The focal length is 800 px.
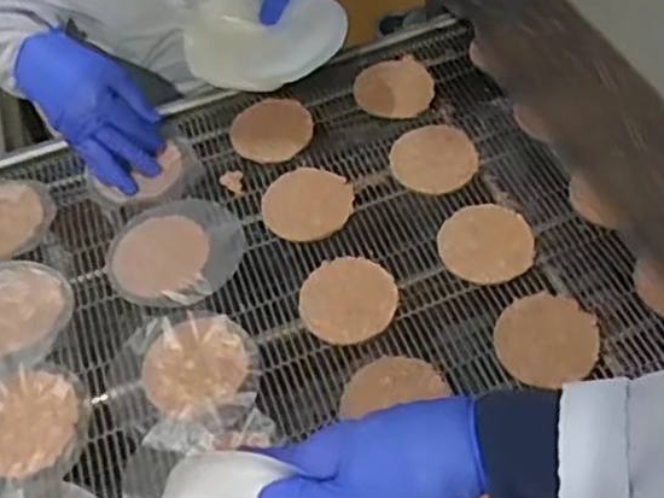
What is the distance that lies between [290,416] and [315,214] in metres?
0.20

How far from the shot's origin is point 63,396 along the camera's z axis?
68.6 centimetres

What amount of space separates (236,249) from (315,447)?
34.0 centimetres

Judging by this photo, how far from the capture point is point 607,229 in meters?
0.70

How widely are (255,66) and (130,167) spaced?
0.16 metres

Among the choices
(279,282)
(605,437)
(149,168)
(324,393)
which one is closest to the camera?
(605,437)

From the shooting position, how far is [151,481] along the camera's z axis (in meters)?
0.62

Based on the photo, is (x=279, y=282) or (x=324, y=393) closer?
(x=324, y=393)

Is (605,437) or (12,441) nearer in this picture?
(605,437)

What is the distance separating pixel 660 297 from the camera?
642 millimetres

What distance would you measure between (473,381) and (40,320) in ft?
1.26

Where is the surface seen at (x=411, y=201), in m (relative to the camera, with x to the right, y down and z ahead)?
(0.077, -0.046, 0.765)

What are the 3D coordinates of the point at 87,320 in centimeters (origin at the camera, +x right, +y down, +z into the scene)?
(-21.3, 6.3, 73.3)

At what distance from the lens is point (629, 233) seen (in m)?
0.66

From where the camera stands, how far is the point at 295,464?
449 millimetres

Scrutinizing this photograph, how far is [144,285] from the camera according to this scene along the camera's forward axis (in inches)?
29.39

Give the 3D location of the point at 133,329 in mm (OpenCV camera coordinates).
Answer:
(-170, 70, 718)

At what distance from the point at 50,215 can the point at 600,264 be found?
1.721 feet

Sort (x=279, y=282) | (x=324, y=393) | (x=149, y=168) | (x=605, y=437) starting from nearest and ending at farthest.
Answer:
1. (x=605, y=437)
2. (x=324, y=393)
3. (x=279, y=282)
4. (x=149, y=168)

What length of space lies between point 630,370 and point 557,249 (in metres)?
0.13

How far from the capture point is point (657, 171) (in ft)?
1.87

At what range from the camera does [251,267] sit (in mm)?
749

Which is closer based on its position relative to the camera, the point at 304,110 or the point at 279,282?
the point at 279,282
